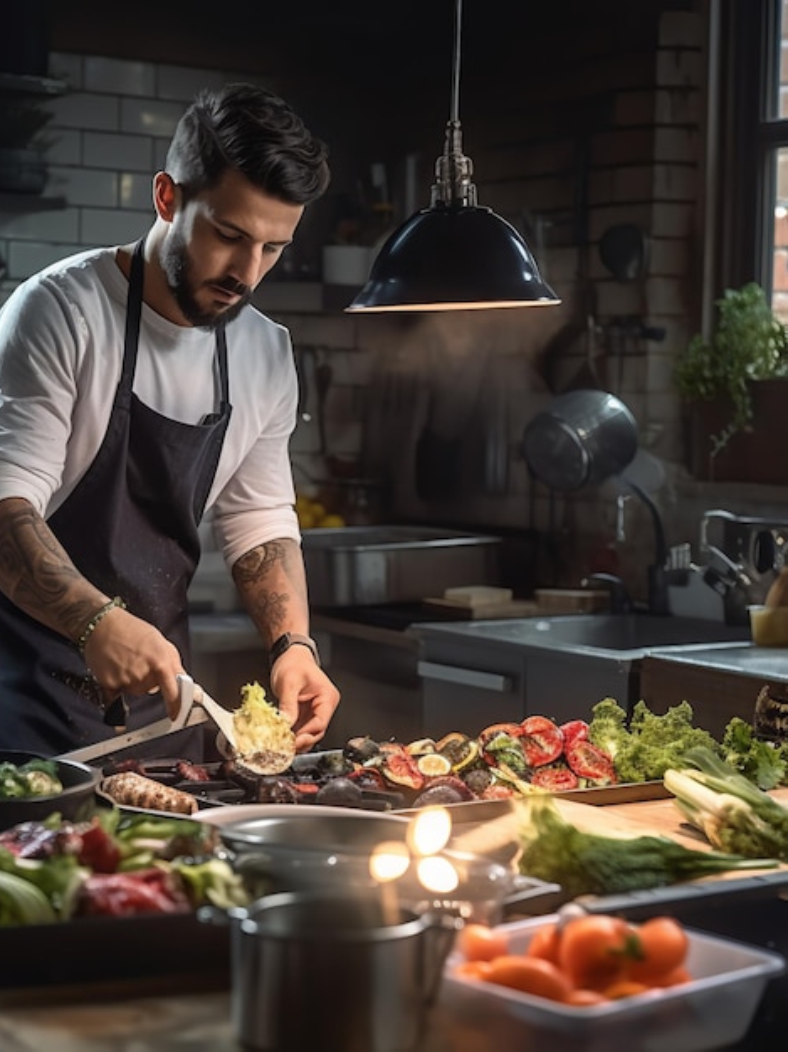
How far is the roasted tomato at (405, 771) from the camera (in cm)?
266.6
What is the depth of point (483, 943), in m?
1.68
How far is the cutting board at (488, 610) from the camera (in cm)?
528.9
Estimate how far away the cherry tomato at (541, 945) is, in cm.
168.9
